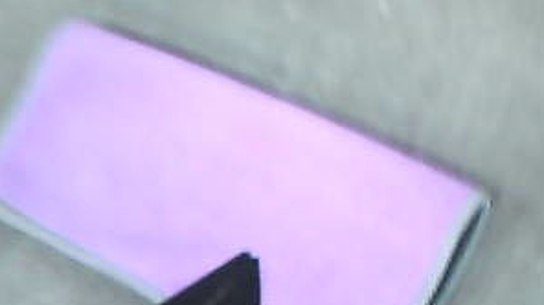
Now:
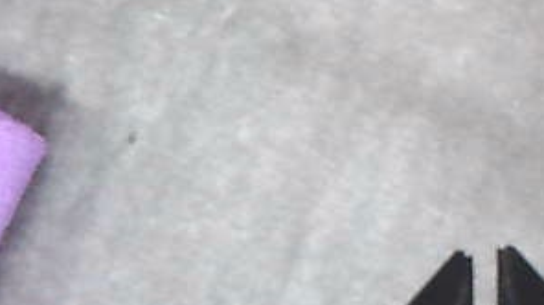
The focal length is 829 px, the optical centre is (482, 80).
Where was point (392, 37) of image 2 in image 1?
[457, 33]
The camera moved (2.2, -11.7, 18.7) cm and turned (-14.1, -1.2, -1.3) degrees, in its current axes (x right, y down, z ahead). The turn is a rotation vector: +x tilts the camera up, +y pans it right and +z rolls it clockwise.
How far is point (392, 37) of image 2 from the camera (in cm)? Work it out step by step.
Match in image 1: (457, 33)
Lens distortion: small
Corrected for the turn = (457, 33) rotated by (14.1, 1.2, 1.3) degrees = (477, -179)
Shift in y = -179 − 37 = -216 px
Pixels from centre = -179 − 80 = -259 px
Depth = (focal length × move down − pixels from centre × move ahead) ÷ shift = (829 × (-11.7) − (-259) × 18.7) ÷ (-216) = (-9699.3 − (-4843.3)) ÷ (-216) = -4856 ÷ (-216) = 22.5 cm
